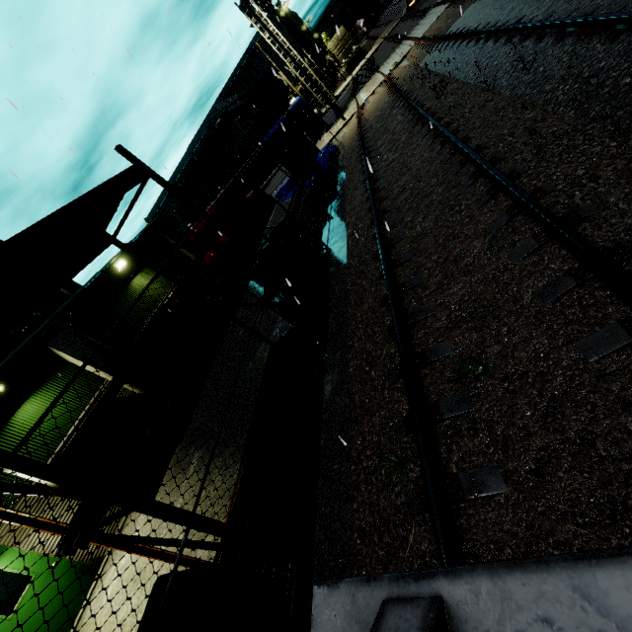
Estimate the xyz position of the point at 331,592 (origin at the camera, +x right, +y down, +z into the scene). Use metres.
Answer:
(0.07, 1.34, 1.53)

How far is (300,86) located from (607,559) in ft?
85.9

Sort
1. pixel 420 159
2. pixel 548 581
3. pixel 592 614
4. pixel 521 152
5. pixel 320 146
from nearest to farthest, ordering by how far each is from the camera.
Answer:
pixel 592 614, pixel 548 581, pixel 521 152, pixel 420 159, pixel 320 146

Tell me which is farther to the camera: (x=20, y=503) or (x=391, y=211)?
(x=20, y=503)

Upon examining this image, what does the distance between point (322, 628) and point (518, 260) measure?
3.85 meters

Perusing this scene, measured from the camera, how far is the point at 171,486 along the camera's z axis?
8.10 m

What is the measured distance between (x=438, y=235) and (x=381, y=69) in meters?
22.4

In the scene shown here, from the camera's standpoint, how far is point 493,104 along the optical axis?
6555 mm

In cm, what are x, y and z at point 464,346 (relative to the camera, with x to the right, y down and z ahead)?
(169, 34, 360)

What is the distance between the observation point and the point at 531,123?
5.14 meters

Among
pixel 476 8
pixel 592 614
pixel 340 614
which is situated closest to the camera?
pixel 592 614

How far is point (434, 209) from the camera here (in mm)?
5797

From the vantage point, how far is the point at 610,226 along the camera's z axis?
3.07 meters

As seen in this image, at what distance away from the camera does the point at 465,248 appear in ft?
14.9

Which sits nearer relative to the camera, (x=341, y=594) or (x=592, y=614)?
(x=592, y=614)

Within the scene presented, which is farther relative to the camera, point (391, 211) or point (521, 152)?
point (391, 211)

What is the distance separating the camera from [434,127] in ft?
25.6

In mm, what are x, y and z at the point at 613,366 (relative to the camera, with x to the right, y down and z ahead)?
(2302, 393, 2443)

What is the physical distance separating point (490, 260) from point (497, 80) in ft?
19.1

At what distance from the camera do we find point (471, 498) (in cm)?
262

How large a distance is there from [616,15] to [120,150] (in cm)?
772

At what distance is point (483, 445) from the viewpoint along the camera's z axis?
283 cm

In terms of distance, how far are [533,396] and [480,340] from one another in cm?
85
